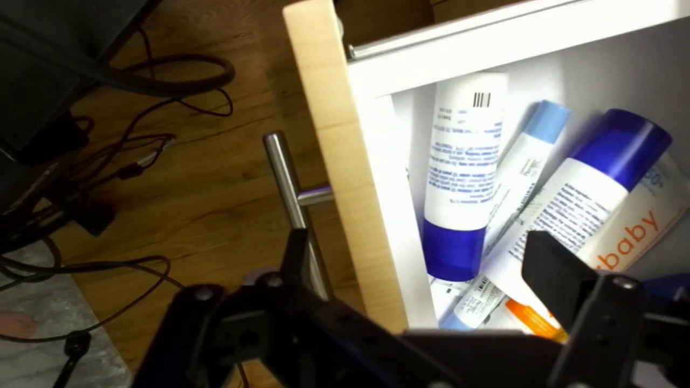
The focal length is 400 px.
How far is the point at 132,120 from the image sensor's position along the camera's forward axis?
0.911 metres

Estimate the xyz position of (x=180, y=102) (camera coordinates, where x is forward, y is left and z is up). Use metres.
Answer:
(0.904, 0.377, 0.214)

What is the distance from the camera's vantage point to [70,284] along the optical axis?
108.3 cm

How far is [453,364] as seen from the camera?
85 mm

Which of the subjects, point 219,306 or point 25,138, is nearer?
point 219,306

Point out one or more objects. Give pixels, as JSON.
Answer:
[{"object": "metal bar handle", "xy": [285, 177]}]

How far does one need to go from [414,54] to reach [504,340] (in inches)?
4.52

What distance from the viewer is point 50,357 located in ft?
3.871

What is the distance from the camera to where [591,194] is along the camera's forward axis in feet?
0.766

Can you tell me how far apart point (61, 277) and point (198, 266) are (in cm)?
38.0

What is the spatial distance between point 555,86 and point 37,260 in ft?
4.080

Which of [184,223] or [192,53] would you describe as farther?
[184,223]

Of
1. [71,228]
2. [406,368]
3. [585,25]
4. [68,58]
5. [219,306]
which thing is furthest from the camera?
[71,228]

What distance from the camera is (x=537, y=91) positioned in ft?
0.791

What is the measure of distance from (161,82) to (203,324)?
0.206 meters

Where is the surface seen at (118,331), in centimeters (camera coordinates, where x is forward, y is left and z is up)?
(114.5, 65.6, -39.3)

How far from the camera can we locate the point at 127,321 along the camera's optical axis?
3.714ft

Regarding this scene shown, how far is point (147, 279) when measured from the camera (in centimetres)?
108.1
